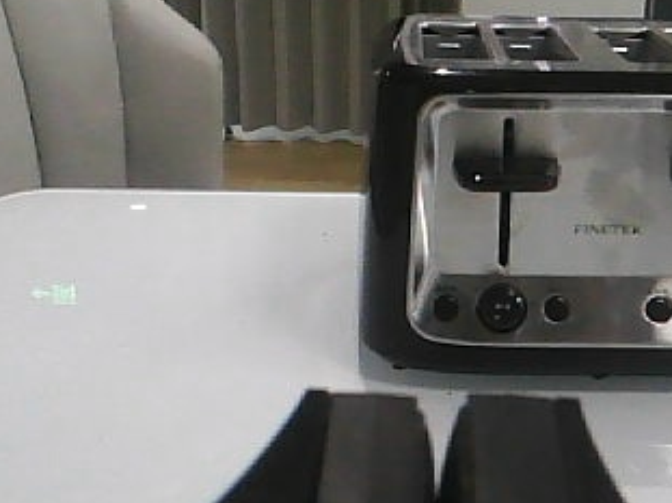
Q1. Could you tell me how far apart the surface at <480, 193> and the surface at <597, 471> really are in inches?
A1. 17.8 in.

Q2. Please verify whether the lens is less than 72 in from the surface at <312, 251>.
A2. Yes.

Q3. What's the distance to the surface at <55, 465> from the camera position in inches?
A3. 20.4 in.

